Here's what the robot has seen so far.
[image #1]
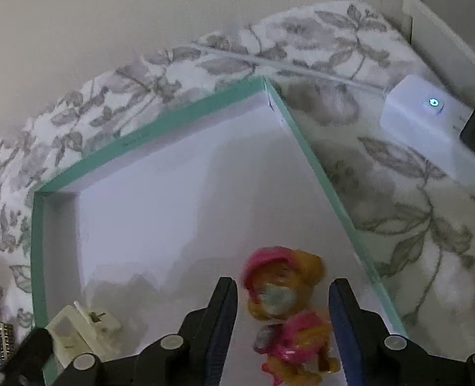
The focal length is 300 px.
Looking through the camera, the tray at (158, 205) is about 22.1 cm away.
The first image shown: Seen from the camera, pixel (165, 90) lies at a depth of 28.8 cm.
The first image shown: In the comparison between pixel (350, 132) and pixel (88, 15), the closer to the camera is pixel (350, 132).
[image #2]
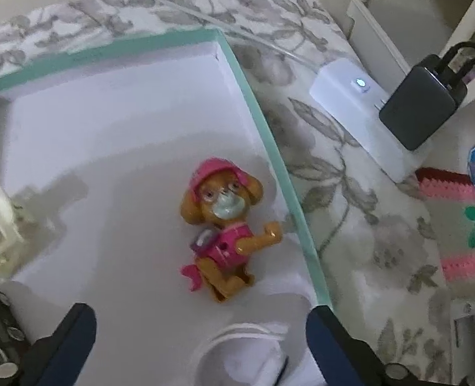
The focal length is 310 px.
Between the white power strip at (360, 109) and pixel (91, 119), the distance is 21.0 cm.
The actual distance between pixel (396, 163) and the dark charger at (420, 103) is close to 5.7 cm.
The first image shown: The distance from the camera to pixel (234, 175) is 21.6 cm.
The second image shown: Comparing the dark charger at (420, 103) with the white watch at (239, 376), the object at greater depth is the dark charger.
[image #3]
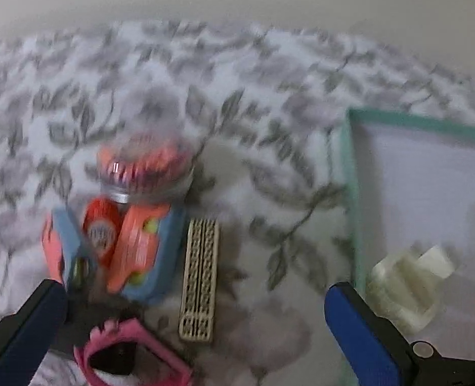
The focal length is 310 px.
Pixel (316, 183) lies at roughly 23.3 cm from the camera.
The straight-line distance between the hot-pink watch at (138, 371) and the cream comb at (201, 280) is 7.2 cm.
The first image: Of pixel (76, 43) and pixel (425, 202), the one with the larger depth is pixel (76, 43).
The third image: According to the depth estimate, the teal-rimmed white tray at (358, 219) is 18.6 cm from the camera.
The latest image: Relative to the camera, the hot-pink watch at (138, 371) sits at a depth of 16.4 cm.
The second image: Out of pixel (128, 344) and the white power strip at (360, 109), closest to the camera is pixel (128, 344).
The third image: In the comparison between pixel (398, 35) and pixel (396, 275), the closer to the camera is pixel (396, 275).
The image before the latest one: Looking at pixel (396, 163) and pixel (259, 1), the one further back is pixel (259, 1).
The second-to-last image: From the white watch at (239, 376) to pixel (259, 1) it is 38.1 cm.
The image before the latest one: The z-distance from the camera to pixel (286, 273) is 18.5 cm.
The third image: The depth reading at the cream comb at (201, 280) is 18.3 cm.
